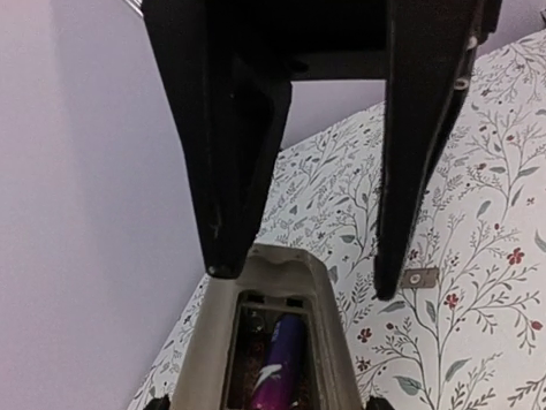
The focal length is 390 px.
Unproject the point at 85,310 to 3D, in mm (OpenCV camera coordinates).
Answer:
(-316, 176, 596)

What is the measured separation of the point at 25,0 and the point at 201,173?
34.11 inches

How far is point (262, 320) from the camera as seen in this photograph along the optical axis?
118 millimetres

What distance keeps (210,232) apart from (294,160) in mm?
795

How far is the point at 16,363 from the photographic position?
1.591 feet

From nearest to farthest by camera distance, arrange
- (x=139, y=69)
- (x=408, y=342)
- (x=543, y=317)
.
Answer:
(x=543, y=317) → (x=408, y=342) → (x=139, y=69)

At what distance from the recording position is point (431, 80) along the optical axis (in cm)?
7.1

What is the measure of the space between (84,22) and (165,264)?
56.7 cm

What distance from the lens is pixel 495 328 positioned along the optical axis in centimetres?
27.8

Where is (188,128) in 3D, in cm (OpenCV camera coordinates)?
(-2.0, -1.9, 9.3)

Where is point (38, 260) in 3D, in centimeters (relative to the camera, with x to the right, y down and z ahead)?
(-38.5, 8.9, 56.3)

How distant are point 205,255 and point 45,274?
0.60 meters

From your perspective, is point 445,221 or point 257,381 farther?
point 445,221

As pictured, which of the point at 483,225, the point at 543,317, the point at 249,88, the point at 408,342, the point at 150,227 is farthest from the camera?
the point at 150,227

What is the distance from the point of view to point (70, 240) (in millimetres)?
614

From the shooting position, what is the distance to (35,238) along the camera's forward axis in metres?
0.57

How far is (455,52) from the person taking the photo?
0.223ft

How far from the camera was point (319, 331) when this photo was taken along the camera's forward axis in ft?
0.37

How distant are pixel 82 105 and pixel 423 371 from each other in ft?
2.39

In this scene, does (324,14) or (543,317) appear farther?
(543,317)

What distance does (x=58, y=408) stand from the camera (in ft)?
1.66

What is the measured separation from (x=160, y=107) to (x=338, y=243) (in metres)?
0.53

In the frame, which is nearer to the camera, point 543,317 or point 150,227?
point 543,317
